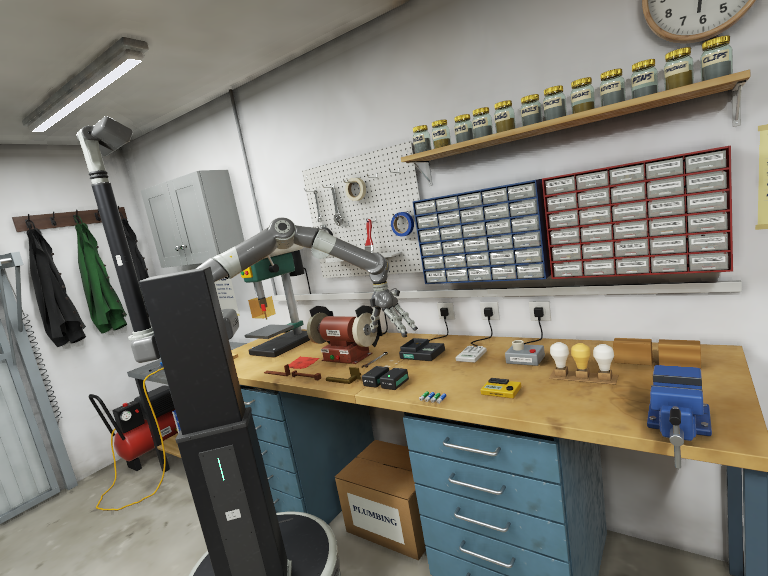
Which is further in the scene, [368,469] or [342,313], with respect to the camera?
[342,313]

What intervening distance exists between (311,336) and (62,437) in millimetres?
2301

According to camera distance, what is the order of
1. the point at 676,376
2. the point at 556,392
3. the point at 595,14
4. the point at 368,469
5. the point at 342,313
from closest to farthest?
the point at 676,376
the point at 556,392
the point at 595,14
the point at 368,469
the point at 342,313

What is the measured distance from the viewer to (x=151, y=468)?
9.986ft

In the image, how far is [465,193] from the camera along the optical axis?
167.7 centimetres

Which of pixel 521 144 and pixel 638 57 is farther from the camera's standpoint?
pixel 521 144

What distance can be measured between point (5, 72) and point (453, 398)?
225.9 cm

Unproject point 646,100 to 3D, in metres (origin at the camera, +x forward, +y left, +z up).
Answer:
(1.250, -0.773, 0.552)

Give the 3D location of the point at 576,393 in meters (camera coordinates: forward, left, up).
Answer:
(1.299, -0.589, -0.323)

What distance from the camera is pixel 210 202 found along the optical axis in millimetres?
2577

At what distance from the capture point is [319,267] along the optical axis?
2.45 m

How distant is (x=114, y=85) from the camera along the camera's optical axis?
83.73 inches

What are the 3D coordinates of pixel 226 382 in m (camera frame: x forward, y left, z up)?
(1.385, 0.514, -0.308)

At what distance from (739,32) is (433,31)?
1.03 m

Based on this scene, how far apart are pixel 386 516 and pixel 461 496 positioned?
0.59m

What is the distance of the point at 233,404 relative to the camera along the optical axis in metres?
1.40

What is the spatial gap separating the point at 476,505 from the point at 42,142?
346.5 cm

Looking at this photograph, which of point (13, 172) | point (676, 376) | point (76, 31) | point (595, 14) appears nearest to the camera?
point (676, 376)

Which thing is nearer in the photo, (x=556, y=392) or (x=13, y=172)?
(x=556, y=392)

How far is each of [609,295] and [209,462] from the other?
1.55 metres

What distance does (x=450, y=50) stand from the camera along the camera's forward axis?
173.0 centimetres

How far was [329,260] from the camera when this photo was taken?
222.5 centimetres

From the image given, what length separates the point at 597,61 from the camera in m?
1.46
